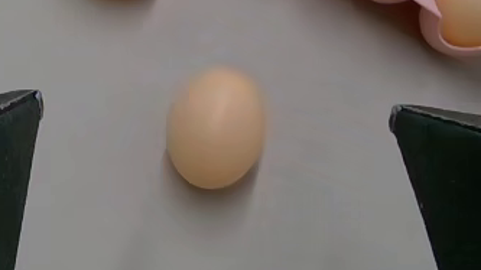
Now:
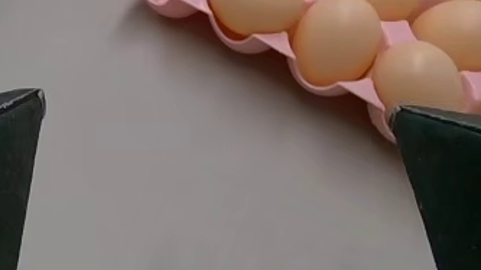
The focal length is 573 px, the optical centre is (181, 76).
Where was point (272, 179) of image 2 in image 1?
[256, 24]
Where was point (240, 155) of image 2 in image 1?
[229, 2]
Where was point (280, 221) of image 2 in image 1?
[262, 58]
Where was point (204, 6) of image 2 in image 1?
out of view
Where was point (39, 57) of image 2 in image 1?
out of view
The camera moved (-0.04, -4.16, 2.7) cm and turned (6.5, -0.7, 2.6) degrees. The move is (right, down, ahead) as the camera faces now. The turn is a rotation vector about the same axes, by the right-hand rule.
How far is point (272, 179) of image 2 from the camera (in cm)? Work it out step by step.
Same point in image 1: (256, 24)
Lens distortion: small
With the camera's turn undone = (256, 24) rotated by (-6.5, 0.7, -2.6) degrees = (262, 86)
Shift in y = 86 - 179 = -93 px
Pixels from centre = 86 - 76 = 10 px
Depth = (focal length * move down - pixels from centre * move ahead) / shift = (573 * (-4.16) - 10 * 2.7) / (-93) = (-2383.68 - 27) / (-93) = -2410.68 / (-93) = 25.9 cm
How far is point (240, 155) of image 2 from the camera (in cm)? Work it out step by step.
Same point in image 1: (229, 2)
Lens distortion: small
With the camera's turn undone = (229, 2) rotated by (-6.5, 0.7, -2.6) degrees = (234, 65)
Shift in y = 65 - 155 = -90 px
Pixels from centre = 65 - 76 = -11 px
Depth = (focal length * move down - pixels from centre * move ahead) / shift = (573 * (-4.16) - (-11) * 2.7) / (-90) = (-2383.68 - (-29.7)) / (-90) = -2353.98 / (-90) = 26.2 cm
